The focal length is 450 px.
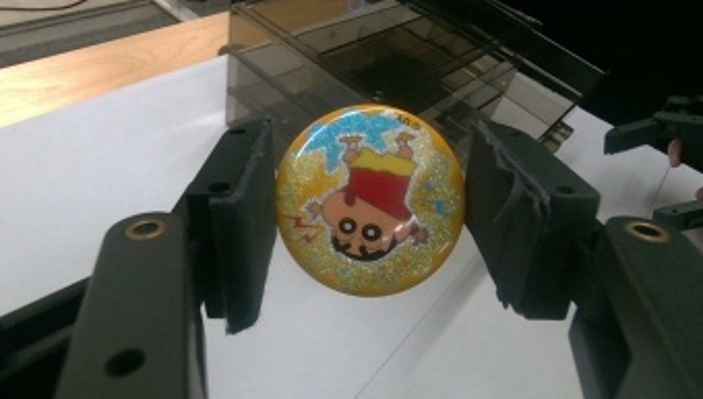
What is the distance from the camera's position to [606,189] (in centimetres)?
43.2

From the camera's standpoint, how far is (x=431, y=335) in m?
0.277

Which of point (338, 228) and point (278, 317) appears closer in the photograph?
point (338, 228)

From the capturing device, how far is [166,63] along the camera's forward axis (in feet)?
1.443

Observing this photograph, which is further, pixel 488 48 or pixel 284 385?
pixel 488 48

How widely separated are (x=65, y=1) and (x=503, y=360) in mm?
2004

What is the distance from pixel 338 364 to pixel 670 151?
334mm

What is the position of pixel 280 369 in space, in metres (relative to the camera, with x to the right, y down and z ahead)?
(-0.039, 0.091, 0.240)

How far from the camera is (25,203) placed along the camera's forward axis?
273 millimetres

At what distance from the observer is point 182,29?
1.603 feet

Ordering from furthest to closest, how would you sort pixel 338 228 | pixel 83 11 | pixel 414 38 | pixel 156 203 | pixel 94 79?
pixel 83 11 > pixel 414 38 > pixel 94 79 > pixel 156 203 > pixel 338 228

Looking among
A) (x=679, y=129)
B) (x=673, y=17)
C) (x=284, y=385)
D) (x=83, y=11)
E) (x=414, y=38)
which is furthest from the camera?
(x=83, y=11)

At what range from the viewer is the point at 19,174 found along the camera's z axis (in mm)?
287

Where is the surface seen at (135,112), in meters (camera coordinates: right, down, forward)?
(-0.173, -0.069, 0.353)

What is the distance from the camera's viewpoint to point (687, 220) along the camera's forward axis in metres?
0.318

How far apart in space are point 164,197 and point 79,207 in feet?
0.168

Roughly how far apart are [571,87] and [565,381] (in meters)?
0.247

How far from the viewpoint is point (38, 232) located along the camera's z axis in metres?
0.262

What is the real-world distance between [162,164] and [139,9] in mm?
1737

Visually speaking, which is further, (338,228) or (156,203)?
(156,203)

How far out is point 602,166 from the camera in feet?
1.500

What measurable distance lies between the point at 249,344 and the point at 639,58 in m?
1.019

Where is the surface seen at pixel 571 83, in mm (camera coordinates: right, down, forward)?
(191, -101, 393)
